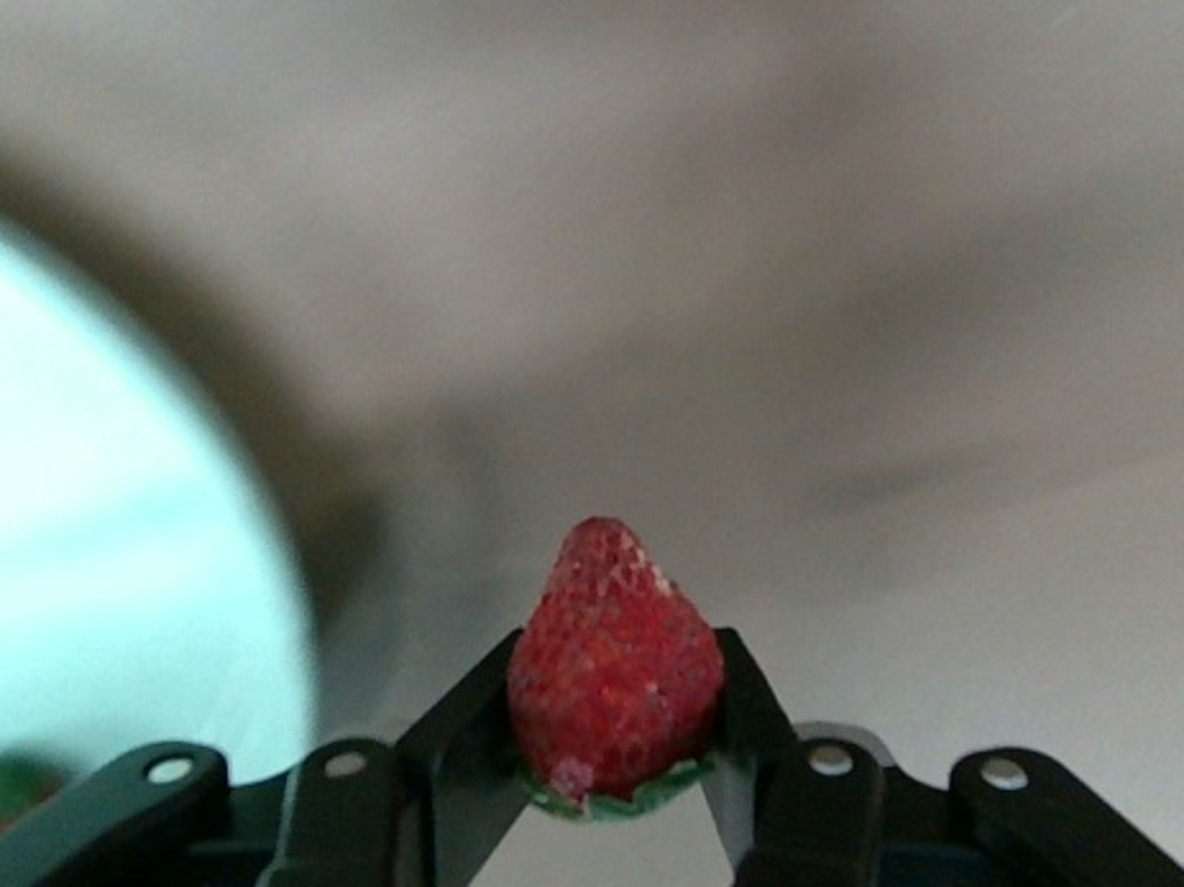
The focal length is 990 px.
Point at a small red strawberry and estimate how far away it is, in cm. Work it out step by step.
Location: (612, 663)
Endpoints: (515, 731), (689, 601)
Size in the image = √((689 − 515)² + (731 − 601)²) = 217 px
Physical size ≈ 2.7 cm
Distance = focal length × physical size / size in the image = 990 × 2.7 / 217 = 12.3 cm
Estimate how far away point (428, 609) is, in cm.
19.5
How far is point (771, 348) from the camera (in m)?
0.175
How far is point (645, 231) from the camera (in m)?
0.165
